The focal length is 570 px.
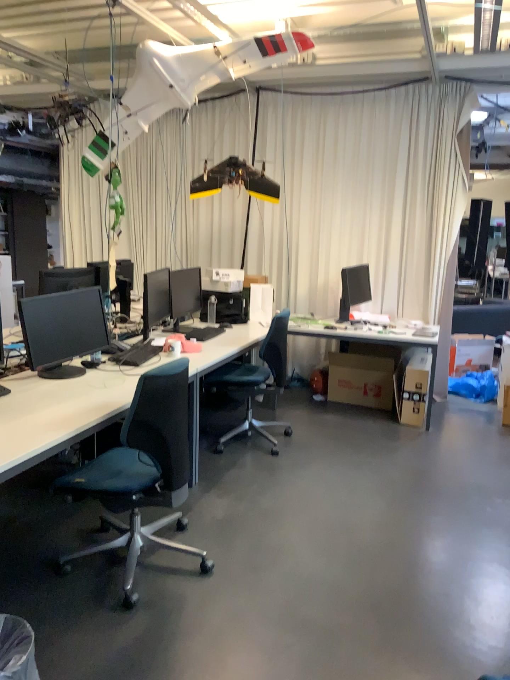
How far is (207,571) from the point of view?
253 centimetres

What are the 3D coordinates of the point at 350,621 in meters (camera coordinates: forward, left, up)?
(2.25, -0.38, -1.13)

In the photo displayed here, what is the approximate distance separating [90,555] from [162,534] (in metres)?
0.35

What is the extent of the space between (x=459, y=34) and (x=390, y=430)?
3.02 m

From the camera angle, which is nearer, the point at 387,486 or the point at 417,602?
the point at 417,602

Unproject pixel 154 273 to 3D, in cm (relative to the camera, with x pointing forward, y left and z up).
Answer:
(369, 67, 42)

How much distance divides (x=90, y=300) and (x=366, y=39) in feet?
9.86

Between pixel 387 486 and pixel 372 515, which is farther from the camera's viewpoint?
pixel 387 486

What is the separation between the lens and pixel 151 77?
375 centimetres

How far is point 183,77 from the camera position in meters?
3.82

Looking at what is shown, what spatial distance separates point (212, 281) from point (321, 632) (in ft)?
10.6

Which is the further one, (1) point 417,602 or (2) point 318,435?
(2) point 318,435

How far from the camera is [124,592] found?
2328 millimetres

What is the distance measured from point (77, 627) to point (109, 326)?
1.80m

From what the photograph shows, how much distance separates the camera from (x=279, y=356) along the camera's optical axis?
4.38 meters

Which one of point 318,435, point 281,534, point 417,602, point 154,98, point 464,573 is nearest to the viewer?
point 417,602

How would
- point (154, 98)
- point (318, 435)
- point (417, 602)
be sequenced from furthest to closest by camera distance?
point (318, 435), point (154, 98), point (417, 602)

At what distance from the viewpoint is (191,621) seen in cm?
223

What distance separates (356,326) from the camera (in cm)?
473

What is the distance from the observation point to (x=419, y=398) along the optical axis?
4.53 m

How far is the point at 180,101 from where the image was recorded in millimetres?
4012

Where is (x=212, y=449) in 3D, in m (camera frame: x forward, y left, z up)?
(3.90, 0.30, -0.76)

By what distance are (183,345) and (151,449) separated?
1.41 m
